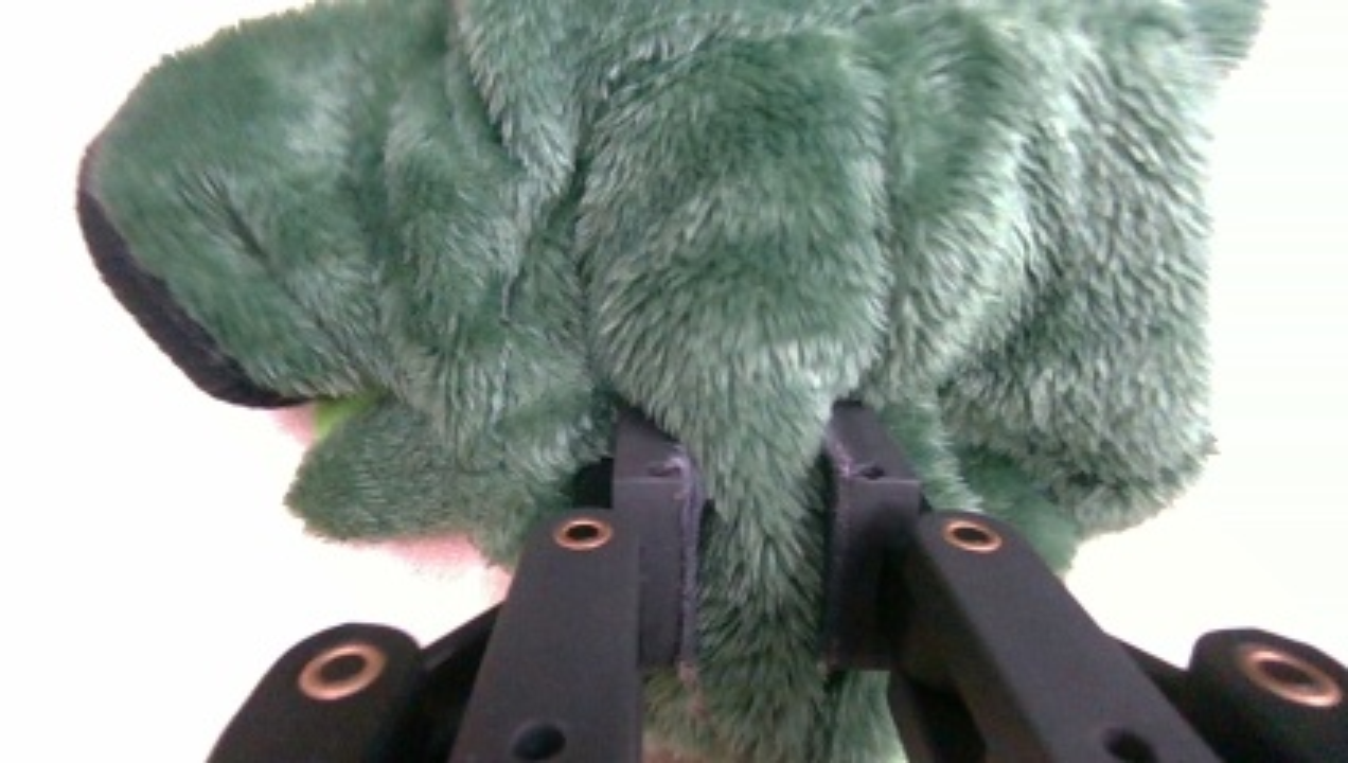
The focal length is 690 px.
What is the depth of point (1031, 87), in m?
0.082
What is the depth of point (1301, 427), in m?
0.154
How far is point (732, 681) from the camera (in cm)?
8.5
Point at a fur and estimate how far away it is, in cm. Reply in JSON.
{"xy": [748, 287], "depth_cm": 8.2}
